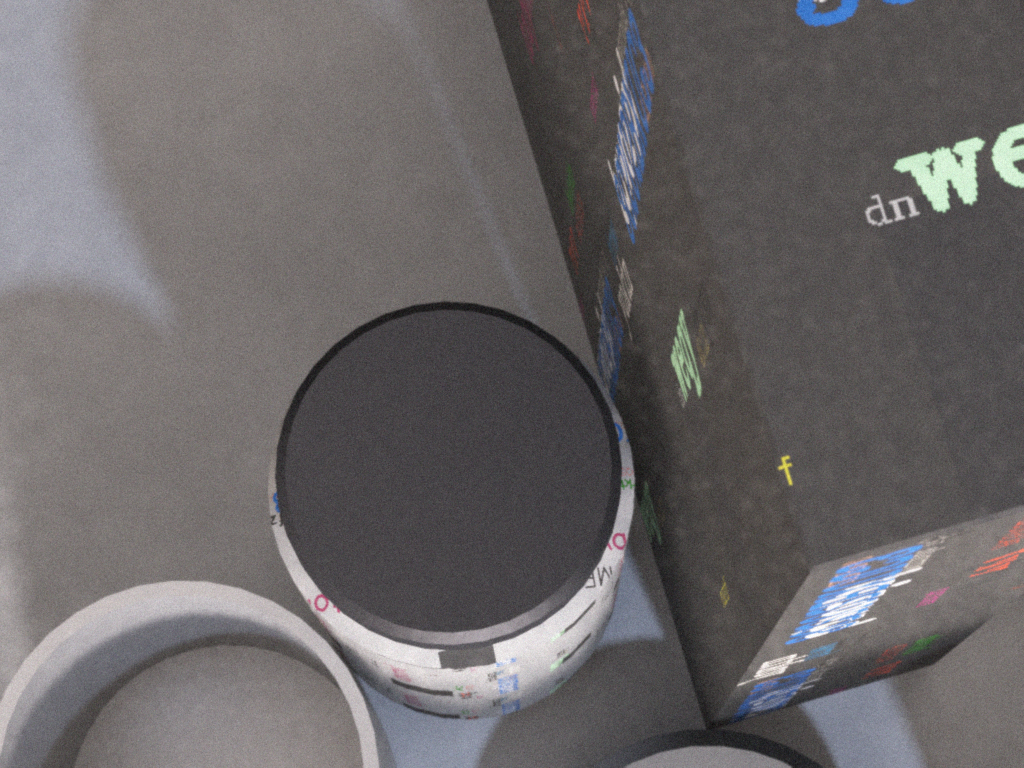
[request] Quick one: depth of the point at [403, 398]?
[reply] 61.7 centimeters.
[request] Quick one: depth of the jar at [454, 507]?
[reply] 61.3 centimeters.
[request] Quick one: depth of the point at [511, 552]?
[reply] 61.1 centimeters.
[request] Quick one: depth of the point at [569, 179]?
[reply] 69.0 centimeters.
